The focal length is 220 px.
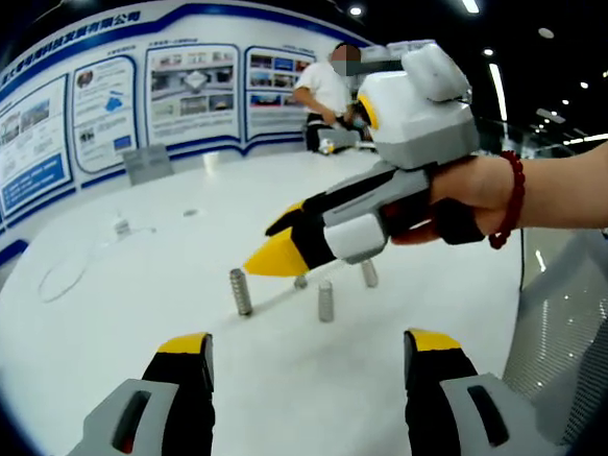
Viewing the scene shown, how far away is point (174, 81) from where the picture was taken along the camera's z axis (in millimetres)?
1458

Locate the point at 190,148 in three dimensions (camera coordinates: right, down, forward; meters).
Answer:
(-1.110, -0.778, 1.863)

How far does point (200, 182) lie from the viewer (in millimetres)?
724

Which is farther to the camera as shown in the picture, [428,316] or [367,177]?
[428,316]

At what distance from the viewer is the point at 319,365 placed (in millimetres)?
166

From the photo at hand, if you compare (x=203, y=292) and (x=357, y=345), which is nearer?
(x=357, y=345)

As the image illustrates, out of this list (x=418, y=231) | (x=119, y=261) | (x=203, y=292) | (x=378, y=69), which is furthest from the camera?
(x=378, y=69)

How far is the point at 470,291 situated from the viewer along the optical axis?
23.0 centimetres

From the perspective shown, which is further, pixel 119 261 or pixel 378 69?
pixel 378 69

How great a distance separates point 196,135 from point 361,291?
2.182m

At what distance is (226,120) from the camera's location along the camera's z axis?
77.76 inches

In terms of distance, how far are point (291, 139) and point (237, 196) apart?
87.54 inches

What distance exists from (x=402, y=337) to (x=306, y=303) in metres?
0.112

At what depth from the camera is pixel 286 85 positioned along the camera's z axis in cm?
218.4

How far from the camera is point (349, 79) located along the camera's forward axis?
2.636 metres

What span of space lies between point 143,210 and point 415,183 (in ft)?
2.122

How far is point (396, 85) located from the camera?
0.329 feet

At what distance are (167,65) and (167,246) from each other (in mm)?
2089

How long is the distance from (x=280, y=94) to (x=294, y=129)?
0.490 meters

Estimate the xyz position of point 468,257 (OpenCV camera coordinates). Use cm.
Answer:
(28.3, 4.9, 30.1)

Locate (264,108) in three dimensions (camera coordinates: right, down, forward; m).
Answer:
(-0.437, -1.324, 2.161)

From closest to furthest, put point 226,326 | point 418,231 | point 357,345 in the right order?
point 418,231 < point 357,345 < point 226,326

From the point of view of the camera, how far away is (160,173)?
1.523 m
